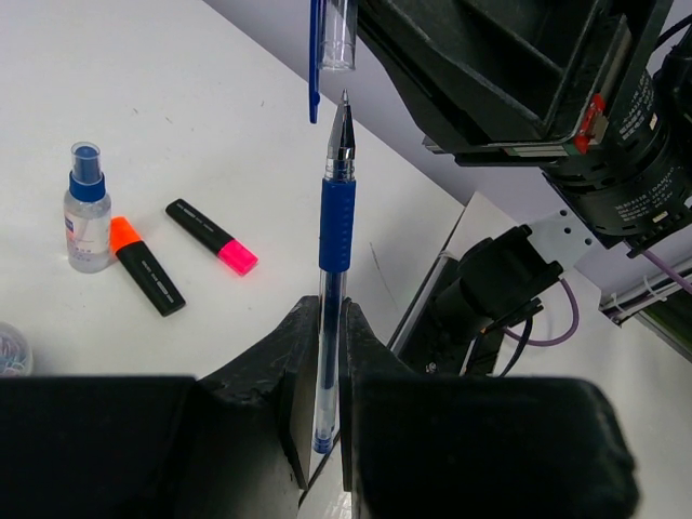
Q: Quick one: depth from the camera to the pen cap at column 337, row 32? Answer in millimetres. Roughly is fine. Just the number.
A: 113
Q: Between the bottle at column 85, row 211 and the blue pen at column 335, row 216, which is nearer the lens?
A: blue pen
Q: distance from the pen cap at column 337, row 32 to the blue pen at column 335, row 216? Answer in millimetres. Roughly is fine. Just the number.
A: 51
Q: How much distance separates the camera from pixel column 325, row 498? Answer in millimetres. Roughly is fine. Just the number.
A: 333
